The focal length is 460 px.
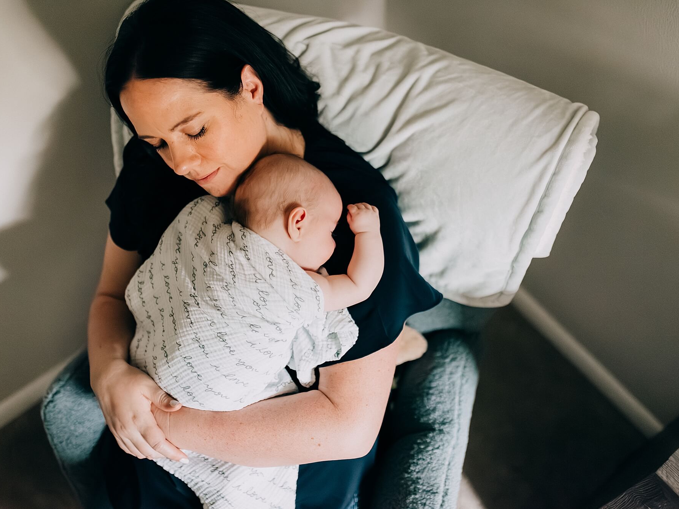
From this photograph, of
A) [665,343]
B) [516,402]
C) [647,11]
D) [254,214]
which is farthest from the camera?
[516,402]

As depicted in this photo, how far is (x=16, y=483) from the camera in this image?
4.50 feet

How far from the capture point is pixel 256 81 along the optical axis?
2.77 ft

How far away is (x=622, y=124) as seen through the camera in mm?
1029

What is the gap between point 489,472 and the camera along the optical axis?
1.32m

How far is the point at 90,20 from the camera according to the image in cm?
109

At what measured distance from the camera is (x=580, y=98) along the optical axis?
1.09 m

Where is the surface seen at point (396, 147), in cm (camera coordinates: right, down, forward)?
(11, -21, 90)

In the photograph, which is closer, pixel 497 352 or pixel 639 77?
pixel 639 77

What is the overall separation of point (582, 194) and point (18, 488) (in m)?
1.81

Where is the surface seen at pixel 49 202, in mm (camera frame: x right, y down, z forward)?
(-758, -136, 1212)

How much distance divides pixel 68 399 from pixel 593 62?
4.47 ft

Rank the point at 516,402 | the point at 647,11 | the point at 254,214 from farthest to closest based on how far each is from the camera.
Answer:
the point at 516,402, the point at 647,11, the point at 254,214

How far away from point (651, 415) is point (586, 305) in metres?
0.35

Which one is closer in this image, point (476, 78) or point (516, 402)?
point (476, 78)

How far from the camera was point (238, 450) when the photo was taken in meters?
0.79

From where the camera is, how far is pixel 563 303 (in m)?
1.46

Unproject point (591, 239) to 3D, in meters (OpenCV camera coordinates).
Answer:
(0.69, -0.04, 1.24)

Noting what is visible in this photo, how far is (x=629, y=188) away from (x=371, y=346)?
776mm

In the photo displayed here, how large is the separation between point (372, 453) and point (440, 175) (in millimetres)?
577

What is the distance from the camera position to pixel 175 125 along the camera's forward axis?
78 centimetres

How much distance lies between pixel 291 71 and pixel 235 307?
19.7 inches

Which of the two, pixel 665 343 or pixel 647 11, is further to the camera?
pixel 665 343
